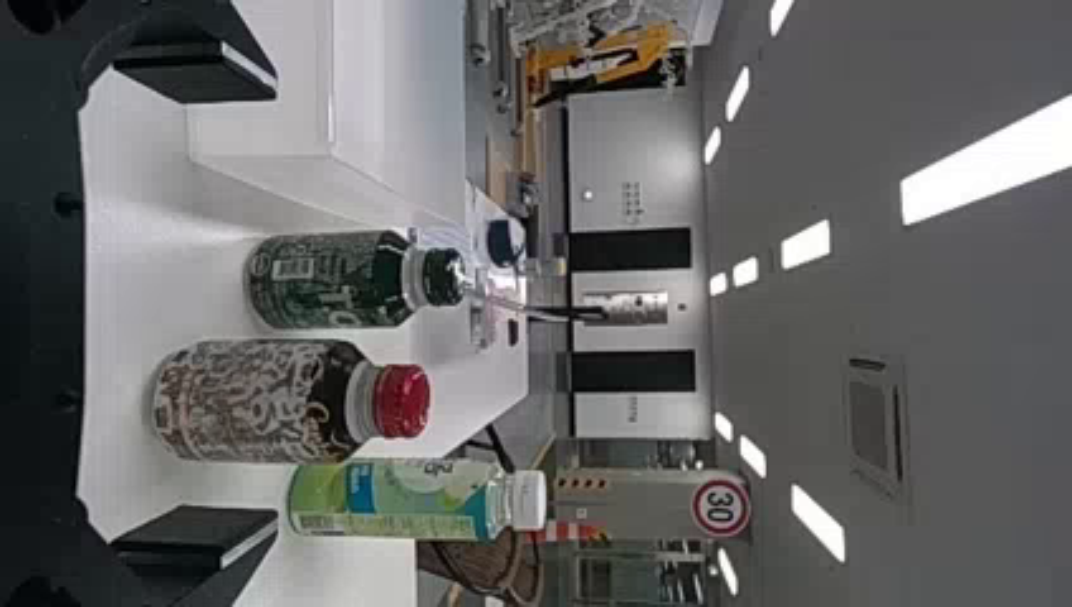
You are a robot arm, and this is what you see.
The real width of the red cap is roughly 2.9 centimetres.
